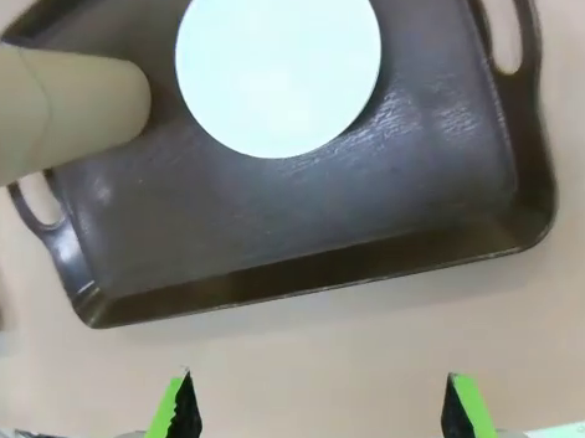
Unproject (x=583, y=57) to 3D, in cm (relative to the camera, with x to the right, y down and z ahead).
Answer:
(17.6, -10.3, 22.4)

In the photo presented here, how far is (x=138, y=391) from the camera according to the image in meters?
0.412

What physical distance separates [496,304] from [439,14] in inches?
7.55

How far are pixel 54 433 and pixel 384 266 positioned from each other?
51.3 centimetres

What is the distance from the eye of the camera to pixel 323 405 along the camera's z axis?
0.344m

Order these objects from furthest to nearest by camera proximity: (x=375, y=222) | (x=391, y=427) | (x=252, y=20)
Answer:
(x=391, y=427) > (x=375, y=222) > (x=252, y=20)

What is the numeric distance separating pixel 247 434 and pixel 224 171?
0.787ft

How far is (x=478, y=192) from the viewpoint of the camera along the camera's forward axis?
26.4 cm

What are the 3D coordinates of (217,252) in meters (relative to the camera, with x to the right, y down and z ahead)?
(-0.056, 0.025, 0.333)

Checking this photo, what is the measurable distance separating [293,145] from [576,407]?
284mm

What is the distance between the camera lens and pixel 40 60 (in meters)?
0.214

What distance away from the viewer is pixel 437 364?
0.303 m

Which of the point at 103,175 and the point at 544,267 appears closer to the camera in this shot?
the point at 544,267

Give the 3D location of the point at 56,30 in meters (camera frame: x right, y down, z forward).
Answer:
(-0.203, -0.166, 0.329)

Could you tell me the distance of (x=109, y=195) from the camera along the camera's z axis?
351 mm

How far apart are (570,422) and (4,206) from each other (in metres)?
0.566

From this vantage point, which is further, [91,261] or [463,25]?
[91,261]

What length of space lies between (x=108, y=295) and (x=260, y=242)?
0.166 meters

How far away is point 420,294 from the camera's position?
0.969 feet

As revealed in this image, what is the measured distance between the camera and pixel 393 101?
0.866 feet

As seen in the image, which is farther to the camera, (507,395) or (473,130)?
(507,395)

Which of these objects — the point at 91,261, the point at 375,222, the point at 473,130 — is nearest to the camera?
the point at 473,130

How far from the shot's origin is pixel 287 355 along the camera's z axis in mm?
342
